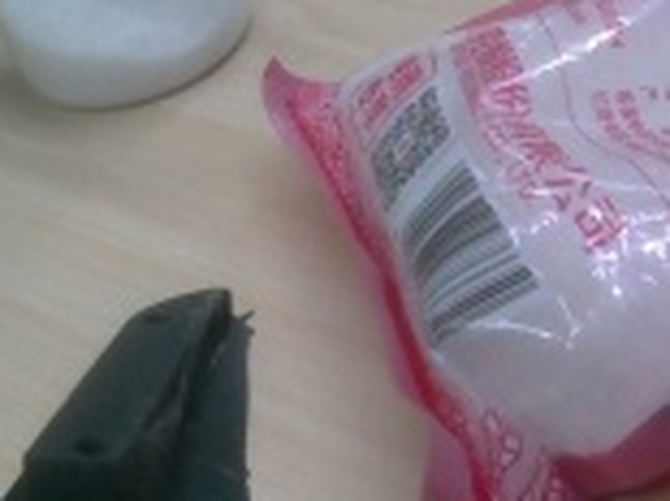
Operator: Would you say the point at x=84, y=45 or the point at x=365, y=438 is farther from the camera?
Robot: the point at x=84, y=45
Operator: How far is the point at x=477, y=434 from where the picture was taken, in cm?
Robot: 14.9 cm
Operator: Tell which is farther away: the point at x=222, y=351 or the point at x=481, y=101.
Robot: the point at x=481, y=101
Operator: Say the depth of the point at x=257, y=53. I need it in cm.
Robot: 30.8 cm
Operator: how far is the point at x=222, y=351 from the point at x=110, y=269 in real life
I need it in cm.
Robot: 15.7 cm
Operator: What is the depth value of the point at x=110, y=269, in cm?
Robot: 24.3 cm
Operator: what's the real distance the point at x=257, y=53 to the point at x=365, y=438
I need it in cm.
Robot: 16.0 cm
